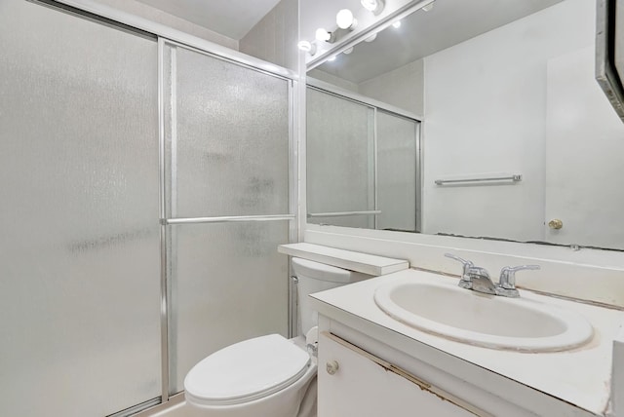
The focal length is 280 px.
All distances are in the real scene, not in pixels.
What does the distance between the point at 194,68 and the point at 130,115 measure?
1.33ft

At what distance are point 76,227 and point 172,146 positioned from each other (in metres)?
0.52

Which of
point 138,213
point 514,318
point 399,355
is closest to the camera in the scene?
point 399,355

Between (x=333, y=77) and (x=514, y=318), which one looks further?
(x=333, y=77)

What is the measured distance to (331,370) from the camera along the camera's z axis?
747 millimetres

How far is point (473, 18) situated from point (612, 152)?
66 centimetres

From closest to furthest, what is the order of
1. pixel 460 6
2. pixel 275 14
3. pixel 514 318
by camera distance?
1. pixel 514 318
2. pixel 460 6
3. pixel 275 14

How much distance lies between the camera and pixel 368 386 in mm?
665

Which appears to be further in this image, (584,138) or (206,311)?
(206,311)

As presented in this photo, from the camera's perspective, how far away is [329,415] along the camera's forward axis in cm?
78

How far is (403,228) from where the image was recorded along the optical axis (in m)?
1.27

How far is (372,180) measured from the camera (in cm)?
151

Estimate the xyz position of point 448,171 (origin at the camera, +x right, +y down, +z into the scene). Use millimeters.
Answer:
(550, -147, 1132)

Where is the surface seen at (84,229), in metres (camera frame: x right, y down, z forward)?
(-0.96, 0.09, 1.18)

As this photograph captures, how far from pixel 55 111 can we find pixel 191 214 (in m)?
0.66

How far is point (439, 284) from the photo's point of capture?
91 centimetres

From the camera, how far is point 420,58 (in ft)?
4.01

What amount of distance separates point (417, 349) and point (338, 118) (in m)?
1.40

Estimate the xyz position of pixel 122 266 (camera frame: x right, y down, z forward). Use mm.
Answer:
(-856, 262, 1272)

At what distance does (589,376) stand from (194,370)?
3.70 feet

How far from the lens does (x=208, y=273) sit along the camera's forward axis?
4.94ft

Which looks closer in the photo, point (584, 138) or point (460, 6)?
point (584, 138)

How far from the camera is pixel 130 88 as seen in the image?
4.19 ft
